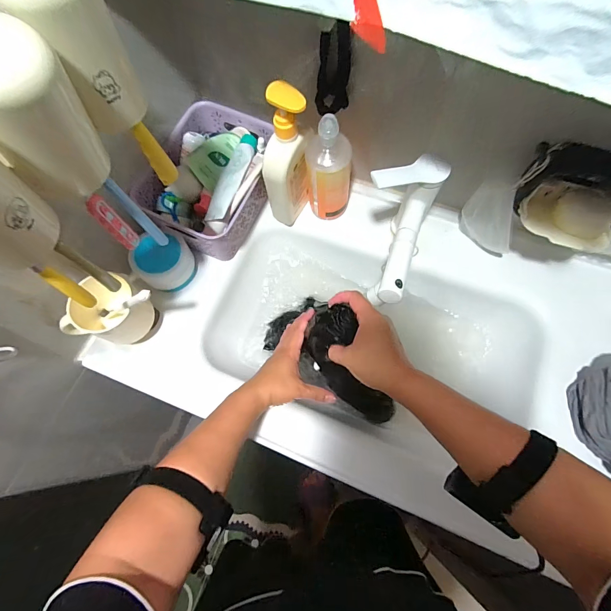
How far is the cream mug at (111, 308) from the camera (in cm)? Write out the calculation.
Endpoints: (61, 318), (158, 318)
Real span ≈ 14.5 cm
Span in the image = 158 − 61 = 97 px
Focal length ≈ 340 px
Distance from the camera = focal length × real span ÷ span in the image = 340 × 14.5 ÷ 97 = 50.8 cm
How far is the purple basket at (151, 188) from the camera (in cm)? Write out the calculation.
Endpoints: (269, 123), (186, 242)
Real span ≈ 24.9 cm
Span in the image = √((269 − 186)² + (242 − 123)²) = 145 px
Distance from the camera = focal length × real span ÷ span in the image = 340 × 24.9 ÷ 145 = 58.4 cm
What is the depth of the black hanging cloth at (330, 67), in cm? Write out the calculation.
Endpoints: (338, 19), (330, 114)
Real span ≈ 12.5 cm
Span in the image = √((338 − 330)² + (114 − 19)²) = 95 px
Distance from the camera = focal length × real span ÷ span in the image = 340 × 12.5 ÷ 95 = 44.7 cm
